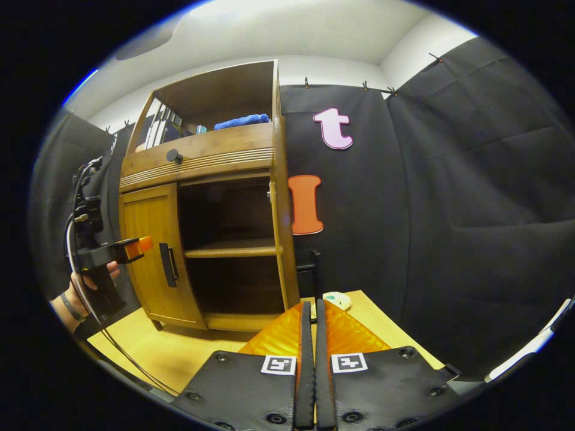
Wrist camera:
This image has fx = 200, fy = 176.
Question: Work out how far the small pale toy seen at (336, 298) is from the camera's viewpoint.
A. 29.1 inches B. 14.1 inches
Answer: A.

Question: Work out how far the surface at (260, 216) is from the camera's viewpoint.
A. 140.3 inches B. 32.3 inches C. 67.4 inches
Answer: B.

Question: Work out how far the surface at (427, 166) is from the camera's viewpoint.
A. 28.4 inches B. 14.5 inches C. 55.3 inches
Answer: A.

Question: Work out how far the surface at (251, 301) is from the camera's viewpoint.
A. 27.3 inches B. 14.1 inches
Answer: A.

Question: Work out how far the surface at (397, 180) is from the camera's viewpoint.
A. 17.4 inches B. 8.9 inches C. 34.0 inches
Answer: C.

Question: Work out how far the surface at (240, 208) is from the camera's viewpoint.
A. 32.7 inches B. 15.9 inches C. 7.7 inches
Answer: A.

